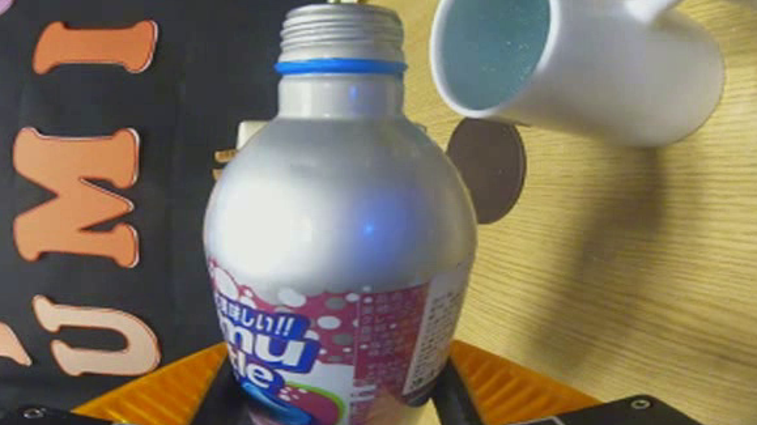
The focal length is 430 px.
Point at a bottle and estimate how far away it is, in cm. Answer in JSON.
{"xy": [337, 234], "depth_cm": 8.4}
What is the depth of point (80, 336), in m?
0.714
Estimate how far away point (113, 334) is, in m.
0.728
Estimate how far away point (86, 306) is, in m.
0.709
